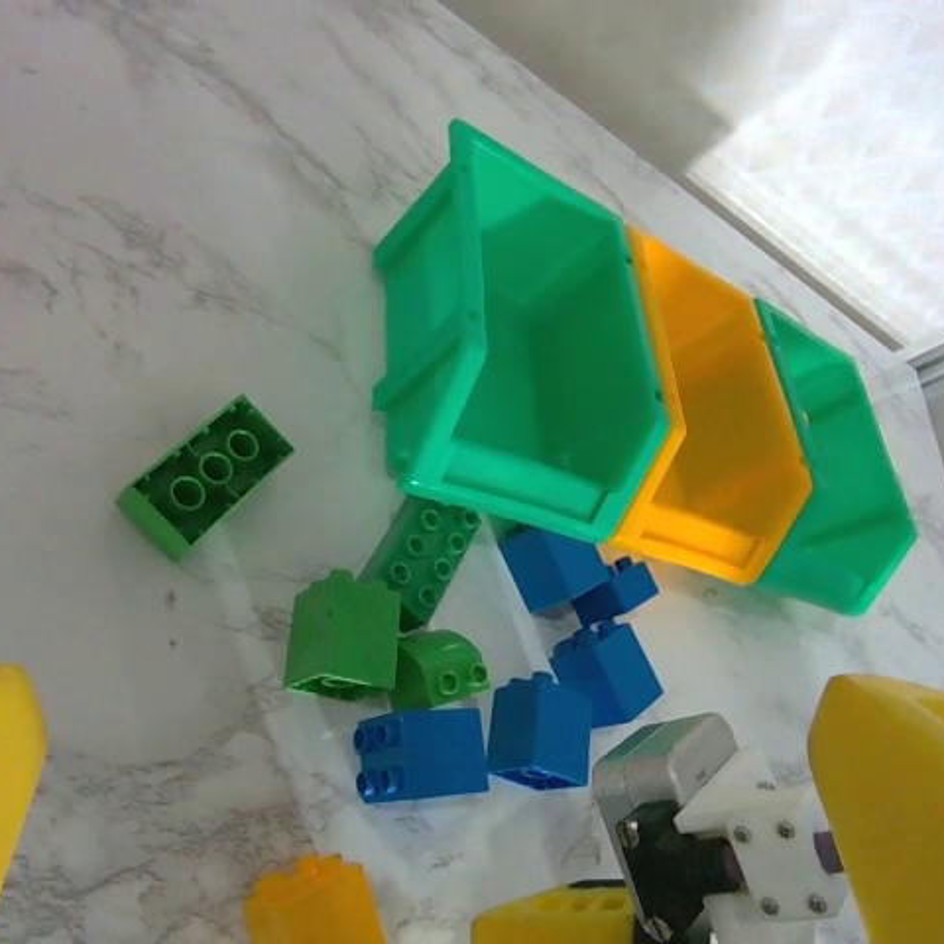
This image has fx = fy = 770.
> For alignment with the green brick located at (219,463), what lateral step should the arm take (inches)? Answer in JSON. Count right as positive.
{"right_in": -3.2}
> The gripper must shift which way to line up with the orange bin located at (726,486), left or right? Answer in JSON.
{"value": "right"}
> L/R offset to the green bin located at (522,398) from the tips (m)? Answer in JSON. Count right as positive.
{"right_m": 0.053}
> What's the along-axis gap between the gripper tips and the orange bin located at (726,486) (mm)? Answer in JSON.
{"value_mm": 332}
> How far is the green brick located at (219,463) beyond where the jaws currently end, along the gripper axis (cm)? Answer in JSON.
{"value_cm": 18.9}
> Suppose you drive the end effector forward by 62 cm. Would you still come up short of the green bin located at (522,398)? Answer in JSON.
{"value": false}
